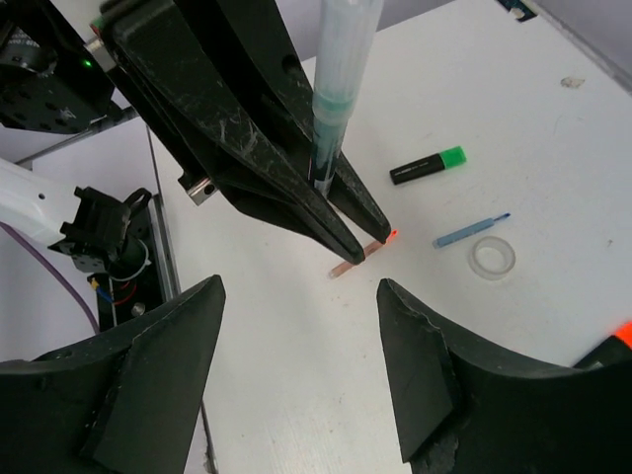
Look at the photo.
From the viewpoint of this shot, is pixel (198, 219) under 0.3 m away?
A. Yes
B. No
B
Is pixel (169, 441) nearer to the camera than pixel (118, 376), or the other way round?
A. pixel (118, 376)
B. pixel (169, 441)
A
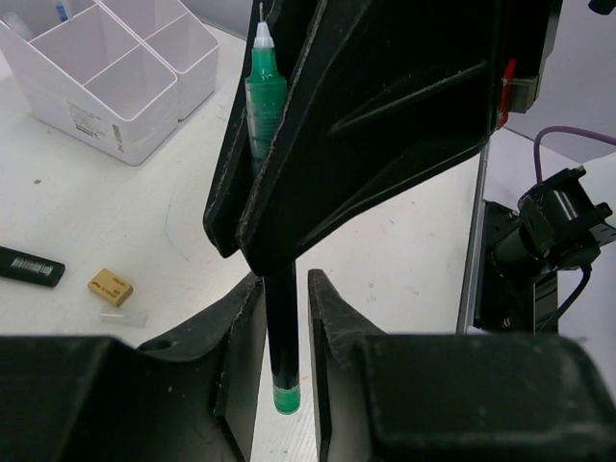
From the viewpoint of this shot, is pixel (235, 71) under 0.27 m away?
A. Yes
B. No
B
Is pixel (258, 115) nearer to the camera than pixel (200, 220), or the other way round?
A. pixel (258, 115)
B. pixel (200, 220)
A
